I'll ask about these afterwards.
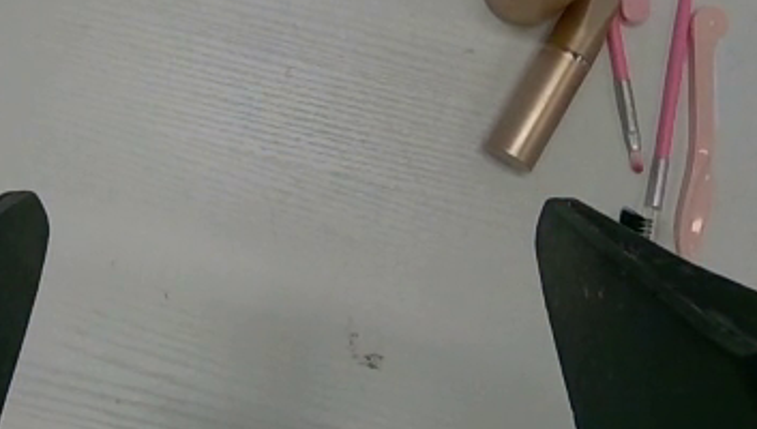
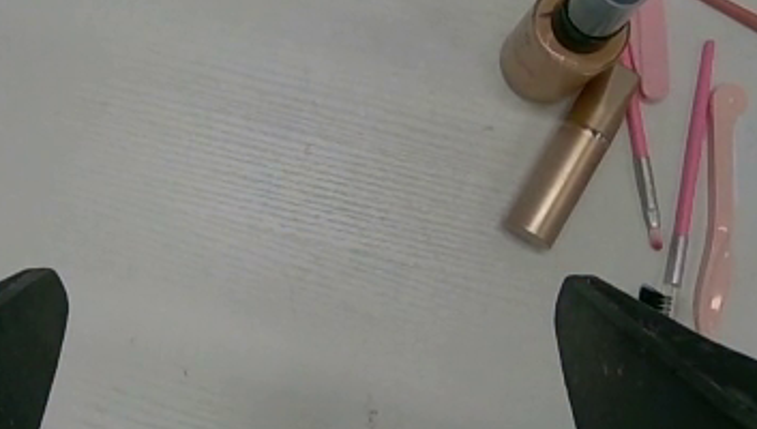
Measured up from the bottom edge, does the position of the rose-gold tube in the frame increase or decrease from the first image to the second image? Decrease.
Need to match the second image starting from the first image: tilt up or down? Up.
